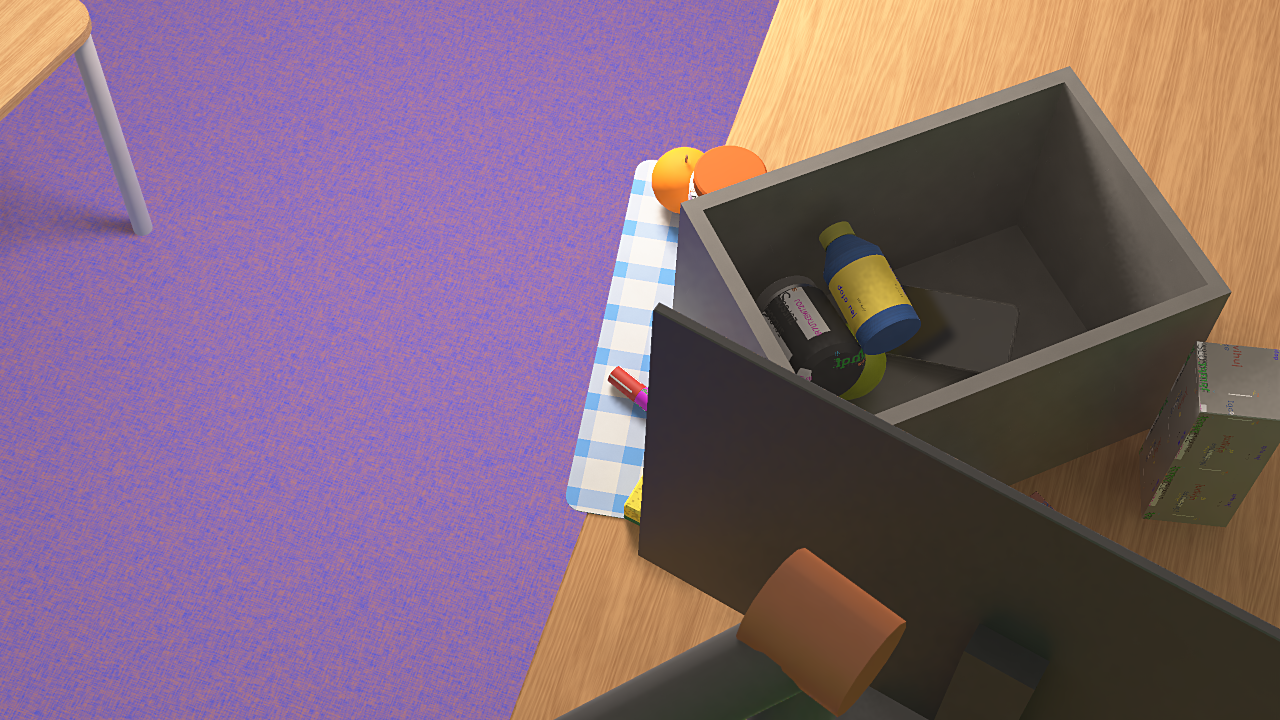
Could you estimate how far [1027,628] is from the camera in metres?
1.35

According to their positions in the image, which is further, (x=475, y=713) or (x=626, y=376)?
(x=475, y=713)

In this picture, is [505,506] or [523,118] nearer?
[505,506]

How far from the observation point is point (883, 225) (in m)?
1.79

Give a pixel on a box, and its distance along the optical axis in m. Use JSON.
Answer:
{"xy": [1211, 435], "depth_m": 1.609}

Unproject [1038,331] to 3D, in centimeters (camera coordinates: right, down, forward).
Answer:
(37.6, -2.7, 184.0)

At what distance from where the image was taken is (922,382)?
71.14 inches

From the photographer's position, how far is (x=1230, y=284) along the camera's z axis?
73.96 inches

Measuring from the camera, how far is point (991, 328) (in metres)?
1.78

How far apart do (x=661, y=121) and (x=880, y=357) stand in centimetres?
130.5

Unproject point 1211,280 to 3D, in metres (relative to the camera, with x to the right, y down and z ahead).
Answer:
(0.472, -0.066, 1.612)

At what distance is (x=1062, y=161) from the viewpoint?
1.77 m

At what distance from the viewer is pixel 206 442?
105.63 inches

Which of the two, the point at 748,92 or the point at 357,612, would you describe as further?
the point at 357,612

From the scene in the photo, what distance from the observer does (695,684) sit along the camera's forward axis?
107.1 centimetres

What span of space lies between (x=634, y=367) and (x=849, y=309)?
233mm

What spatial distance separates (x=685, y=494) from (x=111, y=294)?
5.078ft

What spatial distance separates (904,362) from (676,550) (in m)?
0.36

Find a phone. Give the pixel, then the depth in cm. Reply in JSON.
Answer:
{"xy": [959, 330], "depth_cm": 179.2}
